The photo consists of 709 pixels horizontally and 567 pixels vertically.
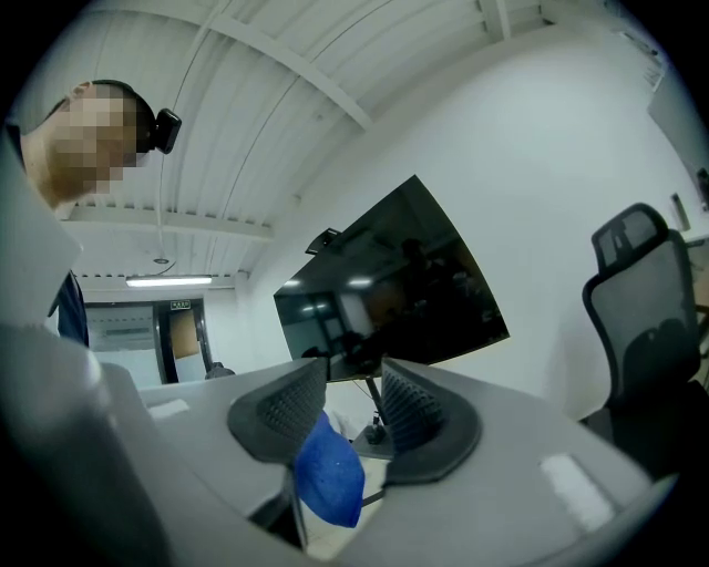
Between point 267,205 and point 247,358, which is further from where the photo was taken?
point 247,358

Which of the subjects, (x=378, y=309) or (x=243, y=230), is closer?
(x=378, y=309)

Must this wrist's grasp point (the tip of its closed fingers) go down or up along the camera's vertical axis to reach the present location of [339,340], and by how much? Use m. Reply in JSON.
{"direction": "down", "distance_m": 0.259}

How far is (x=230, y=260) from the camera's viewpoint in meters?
2.448

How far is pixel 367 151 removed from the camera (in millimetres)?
1218

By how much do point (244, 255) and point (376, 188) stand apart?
2404 millimetres

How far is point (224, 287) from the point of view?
8.955ft

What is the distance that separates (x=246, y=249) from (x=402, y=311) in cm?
266.2

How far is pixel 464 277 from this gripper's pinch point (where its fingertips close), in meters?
0.556

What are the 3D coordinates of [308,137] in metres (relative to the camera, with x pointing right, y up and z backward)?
(-0.434, 1.339, -1.251)

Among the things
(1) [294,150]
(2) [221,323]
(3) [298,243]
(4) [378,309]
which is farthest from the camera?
(2) [221,323]

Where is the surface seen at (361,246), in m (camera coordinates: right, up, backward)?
(0.030, 0.160, -0.758)

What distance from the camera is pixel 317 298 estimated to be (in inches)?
37.02

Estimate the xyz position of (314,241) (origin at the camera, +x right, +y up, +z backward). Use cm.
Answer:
(-25.5, 24.3, -100.7)

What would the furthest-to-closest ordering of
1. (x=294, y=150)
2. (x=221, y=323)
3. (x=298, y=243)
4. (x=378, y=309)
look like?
(x=221, y=323), (x=298, y=243), (x=294, y=150), (x=378, y=309)

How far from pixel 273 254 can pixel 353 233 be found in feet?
5.921

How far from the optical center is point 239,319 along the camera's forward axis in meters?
2.696

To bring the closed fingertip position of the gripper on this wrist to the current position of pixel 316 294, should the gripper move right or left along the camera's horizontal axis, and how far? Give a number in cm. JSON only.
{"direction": "left", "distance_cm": 21.6}

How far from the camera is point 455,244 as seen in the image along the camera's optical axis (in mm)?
523

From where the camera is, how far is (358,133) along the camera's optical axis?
4.152 feet

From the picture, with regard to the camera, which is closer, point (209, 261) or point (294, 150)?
point (294, 150)

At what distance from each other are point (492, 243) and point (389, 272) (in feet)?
2.089

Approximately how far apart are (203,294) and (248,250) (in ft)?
4.221

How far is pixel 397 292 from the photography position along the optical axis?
0.658 meters

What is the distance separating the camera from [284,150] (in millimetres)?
1274

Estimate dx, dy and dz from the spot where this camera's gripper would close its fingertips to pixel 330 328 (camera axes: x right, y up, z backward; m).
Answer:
(-0.126, -0.204, -0.777)

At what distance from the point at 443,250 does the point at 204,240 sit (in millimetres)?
2729
